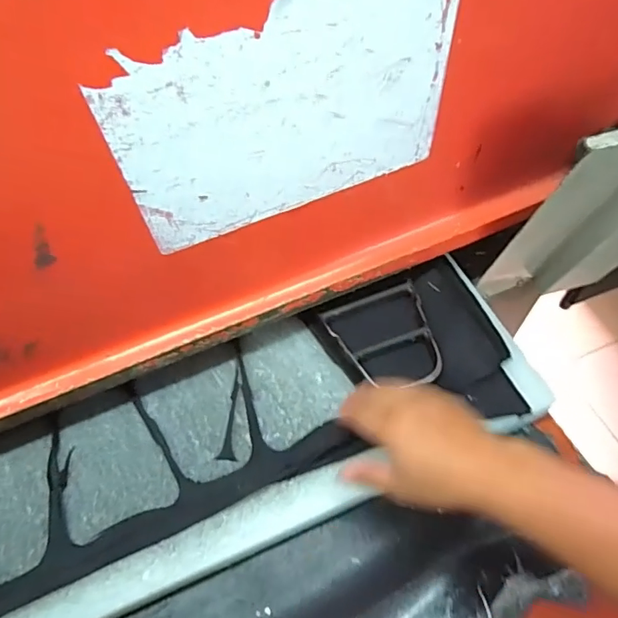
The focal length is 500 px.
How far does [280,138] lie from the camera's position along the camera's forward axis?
36.3 centimetres

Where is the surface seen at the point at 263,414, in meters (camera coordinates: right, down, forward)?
(-0.046, 0.108, 0.513)

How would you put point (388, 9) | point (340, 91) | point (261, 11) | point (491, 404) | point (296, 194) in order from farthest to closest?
1. point (491, 404)
2. point (296, 194)
3. point (340, 91)
4. point (388, 9)
5. point (261, 11)

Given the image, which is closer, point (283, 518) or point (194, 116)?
point (194, 116)

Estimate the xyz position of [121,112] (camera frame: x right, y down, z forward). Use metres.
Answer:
(-0.112, -0.118, 0.299)

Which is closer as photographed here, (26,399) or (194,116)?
(194,116)

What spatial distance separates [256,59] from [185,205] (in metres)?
0.118

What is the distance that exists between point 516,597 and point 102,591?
358 mm

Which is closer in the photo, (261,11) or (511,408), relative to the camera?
(261,11)

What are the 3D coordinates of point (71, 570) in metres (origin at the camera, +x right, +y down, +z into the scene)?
(-0.209, 0.230, 0.440)

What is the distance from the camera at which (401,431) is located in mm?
374

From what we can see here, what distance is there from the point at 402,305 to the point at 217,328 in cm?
20.3

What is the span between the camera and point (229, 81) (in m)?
0.313

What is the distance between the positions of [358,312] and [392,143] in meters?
0.197

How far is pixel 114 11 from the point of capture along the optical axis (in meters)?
0.256

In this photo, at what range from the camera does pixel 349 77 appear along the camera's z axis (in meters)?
0.349

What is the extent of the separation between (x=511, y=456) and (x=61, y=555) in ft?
1.293

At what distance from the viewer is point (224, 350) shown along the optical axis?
0.555 metres

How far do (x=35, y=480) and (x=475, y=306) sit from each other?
484 mm

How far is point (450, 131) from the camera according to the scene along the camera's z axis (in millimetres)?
453

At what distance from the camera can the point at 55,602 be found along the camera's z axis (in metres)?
0.428

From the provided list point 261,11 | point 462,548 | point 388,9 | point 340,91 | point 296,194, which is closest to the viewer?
point 261,11

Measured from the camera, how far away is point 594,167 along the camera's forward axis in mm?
419
